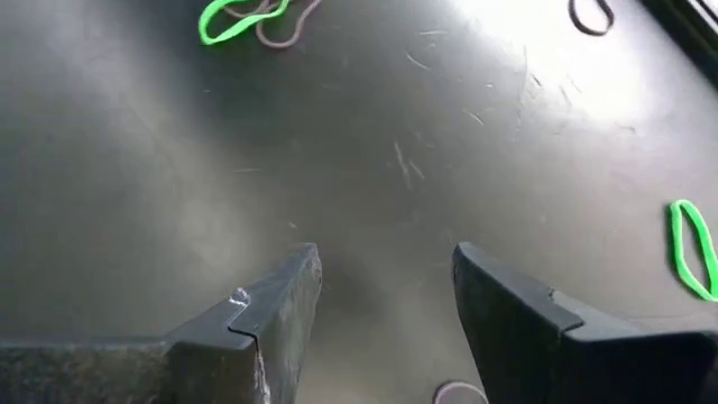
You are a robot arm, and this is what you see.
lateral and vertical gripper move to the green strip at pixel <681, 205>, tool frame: 24.7 cm right / 4.9 cm down
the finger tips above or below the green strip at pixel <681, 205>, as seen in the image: below
